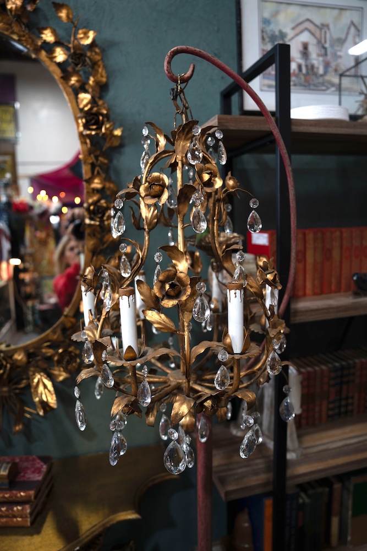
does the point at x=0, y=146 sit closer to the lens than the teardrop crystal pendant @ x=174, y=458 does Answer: No
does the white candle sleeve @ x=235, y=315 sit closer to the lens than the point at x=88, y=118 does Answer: Yes
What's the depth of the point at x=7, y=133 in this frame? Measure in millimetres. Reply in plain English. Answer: Measured from the camera, the point at x=7, y=133 is 1208 millimetres away.
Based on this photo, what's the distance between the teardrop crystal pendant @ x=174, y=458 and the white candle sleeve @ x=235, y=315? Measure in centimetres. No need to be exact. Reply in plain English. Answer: The 3D distance between the teardrop crystal pendant @ x=174, y=458 and the white candle sleeve @ x=235, y=315 comes to 24 centimetres.
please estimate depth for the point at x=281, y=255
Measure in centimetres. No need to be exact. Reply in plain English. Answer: In this image, the depth of the point at x=281, y=255 is roughly 108 centimetres.
